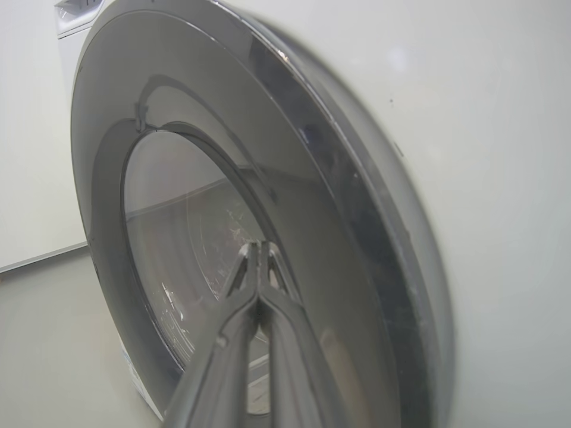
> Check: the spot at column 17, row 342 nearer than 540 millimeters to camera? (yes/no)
No.
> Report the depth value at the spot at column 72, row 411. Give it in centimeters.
It's about 59.8 centimeters away.
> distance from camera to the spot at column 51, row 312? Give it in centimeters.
Its depth is about 83.8 centimeters.
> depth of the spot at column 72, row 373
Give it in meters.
That's 0.676 meters.
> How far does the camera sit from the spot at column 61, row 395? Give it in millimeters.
Estimated at 624 millimeters.
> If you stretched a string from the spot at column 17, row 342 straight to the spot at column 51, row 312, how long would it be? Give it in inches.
Best guess: 4.8 inches.
